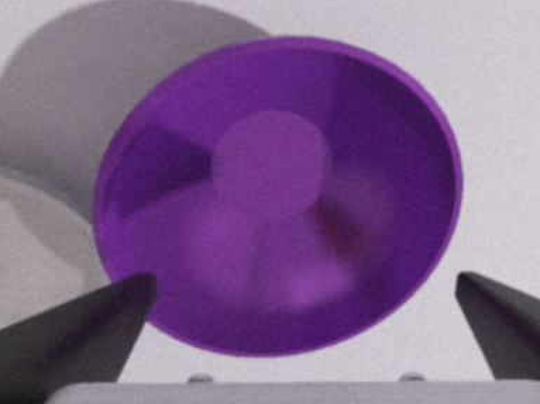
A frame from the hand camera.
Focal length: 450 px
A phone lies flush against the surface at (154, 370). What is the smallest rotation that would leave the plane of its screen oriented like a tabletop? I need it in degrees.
0°

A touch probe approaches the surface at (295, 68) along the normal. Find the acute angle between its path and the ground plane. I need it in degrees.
40°

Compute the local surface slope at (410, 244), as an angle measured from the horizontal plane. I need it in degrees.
69°

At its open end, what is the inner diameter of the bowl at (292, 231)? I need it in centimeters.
12.4 centimetres

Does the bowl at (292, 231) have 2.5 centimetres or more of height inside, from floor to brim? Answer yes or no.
yes

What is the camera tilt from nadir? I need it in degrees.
31°

